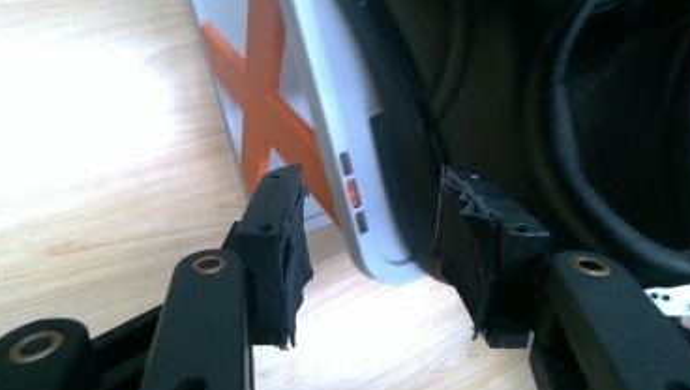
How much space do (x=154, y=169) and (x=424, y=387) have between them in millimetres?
334

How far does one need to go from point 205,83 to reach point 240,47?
0.039m

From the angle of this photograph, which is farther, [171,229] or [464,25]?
[171,229]

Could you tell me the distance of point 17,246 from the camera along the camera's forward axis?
258mm

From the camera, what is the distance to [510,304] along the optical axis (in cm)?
8.4

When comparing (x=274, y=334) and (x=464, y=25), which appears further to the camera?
(x=464, y=25)

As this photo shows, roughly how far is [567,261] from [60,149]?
30.4cm

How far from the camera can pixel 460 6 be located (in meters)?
0.152

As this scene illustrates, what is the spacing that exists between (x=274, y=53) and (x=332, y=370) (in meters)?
0.285

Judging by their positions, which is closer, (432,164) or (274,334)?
(274,334)

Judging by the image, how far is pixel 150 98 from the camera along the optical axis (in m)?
0.290

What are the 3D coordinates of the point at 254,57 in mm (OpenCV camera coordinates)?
(-50, -76, 223)

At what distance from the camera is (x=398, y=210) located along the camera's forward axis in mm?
192

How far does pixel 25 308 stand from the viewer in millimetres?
260

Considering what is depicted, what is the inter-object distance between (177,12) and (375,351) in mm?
337

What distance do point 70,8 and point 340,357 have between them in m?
0.344

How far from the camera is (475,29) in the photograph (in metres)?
0.153

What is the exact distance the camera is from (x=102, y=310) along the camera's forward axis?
28.1 cm

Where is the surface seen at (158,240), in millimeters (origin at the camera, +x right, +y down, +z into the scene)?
(-138, 34, 296)

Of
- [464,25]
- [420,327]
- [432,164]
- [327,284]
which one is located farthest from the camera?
[420,327]

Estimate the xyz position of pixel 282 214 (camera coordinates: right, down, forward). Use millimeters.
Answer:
(-13, 4, 85)

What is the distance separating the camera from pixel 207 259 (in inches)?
2.91

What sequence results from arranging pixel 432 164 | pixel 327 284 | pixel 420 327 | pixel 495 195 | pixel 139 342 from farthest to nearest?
pixel 420 327 → pixel 327 284 → pixel 432 164 → pixel 495 195 → pixel 139 342
